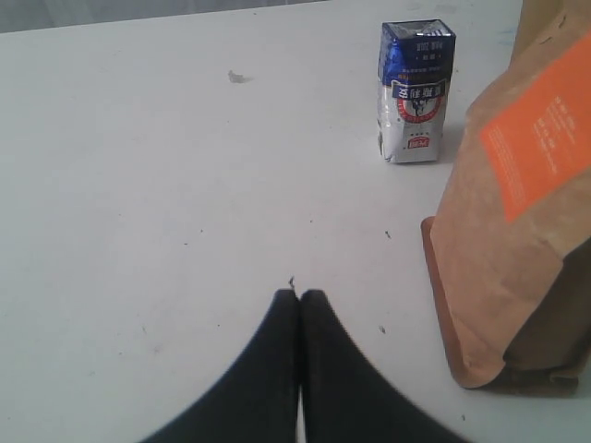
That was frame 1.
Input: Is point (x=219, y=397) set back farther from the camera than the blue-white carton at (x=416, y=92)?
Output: no
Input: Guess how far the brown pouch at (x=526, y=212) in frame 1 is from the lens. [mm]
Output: 174
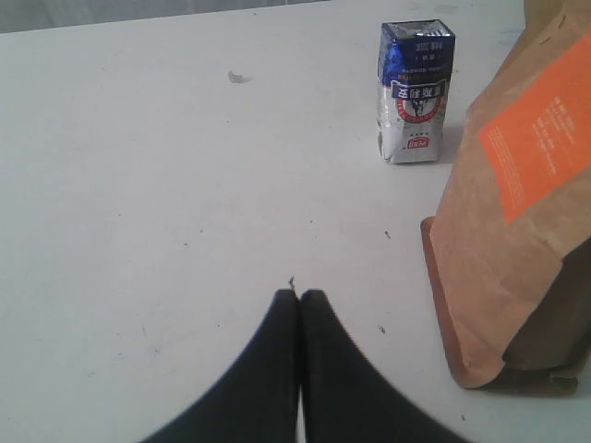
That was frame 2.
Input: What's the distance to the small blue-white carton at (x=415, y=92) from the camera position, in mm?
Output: 331
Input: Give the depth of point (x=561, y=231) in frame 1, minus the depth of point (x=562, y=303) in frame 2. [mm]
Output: -26
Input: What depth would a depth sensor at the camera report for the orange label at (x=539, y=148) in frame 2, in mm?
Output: 187
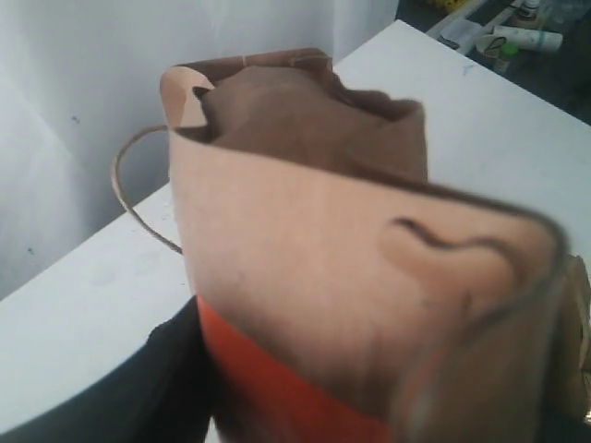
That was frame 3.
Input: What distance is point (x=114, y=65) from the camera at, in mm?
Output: 520
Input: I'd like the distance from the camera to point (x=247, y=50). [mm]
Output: 654
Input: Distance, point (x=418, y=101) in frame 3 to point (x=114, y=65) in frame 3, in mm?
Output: 409
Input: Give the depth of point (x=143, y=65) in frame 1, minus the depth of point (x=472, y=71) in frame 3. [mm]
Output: -165
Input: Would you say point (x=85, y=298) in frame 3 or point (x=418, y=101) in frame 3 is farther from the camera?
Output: point (x=418, y=101) in frame 3
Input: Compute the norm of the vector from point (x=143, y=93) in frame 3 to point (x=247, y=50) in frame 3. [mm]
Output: 167
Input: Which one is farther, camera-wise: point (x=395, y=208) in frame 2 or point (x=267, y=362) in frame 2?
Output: point (x=395, y=208) in frame 2
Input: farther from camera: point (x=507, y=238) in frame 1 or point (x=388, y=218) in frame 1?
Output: point (x=388, y=218) in frame 1
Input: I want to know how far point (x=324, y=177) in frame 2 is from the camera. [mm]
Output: 362
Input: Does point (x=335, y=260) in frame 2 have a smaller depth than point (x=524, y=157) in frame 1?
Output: no
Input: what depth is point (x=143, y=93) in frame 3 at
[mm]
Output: 572
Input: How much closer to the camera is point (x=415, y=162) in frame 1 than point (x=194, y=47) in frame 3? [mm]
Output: 215
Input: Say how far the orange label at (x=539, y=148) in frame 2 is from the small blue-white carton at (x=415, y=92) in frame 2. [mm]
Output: 156
